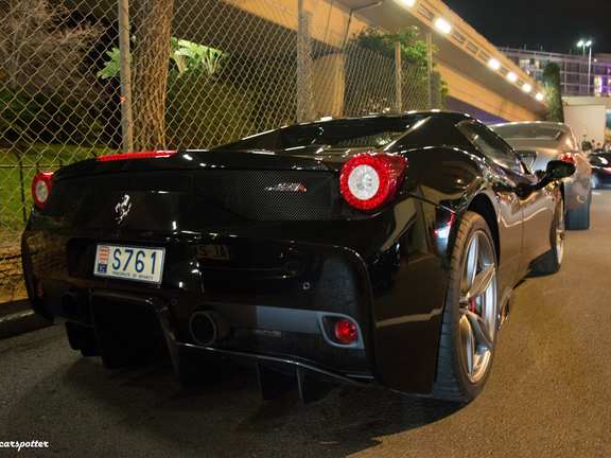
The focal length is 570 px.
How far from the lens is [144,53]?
4.91 meters

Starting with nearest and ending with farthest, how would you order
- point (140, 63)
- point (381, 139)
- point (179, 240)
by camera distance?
point (179, 240)
point (381, 139)
point (140, 63)

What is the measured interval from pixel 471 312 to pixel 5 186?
4.38 metres

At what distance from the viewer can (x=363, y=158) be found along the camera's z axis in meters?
1.98

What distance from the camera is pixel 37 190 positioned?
8.96 feet

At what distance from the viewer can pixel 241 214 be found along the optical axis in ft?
6.80

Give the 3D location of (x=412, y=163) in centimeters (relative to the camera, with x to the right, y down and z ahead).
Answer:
(41, -25, 218)

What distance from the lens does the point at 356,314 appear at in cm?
186

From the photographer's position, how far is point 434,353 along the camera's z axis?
2.11 metres

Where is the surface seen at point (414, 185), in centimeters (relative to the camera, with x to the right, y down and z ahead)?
(40, -16, 210)

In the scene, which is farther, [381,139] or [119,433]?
[381,139]

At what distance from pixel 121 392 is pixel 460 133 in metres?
2.11

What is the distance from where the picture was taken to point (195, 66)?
8.04 meters

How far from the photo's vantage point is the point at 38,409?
244cm

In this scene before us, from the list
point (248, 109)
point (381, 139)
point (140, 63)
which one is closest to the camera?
point (381, 139)

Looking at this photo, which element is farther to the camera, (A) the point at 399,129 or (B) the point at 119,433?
(A) the point at 399,129

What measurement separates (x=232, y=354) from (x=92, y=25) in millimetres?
8309

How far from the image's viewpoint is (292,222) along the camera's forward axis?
6.53 ft

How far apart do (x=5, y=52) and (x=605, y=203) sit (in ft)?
36.8

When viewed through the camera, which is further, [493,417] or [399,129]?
[399,129]

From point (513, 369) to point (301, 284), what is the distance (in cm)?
145

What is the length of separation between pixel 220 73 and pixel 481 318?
579cm

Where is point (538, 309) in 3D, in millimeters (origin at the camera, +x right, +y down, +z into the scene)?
(1580, 543, 3841)
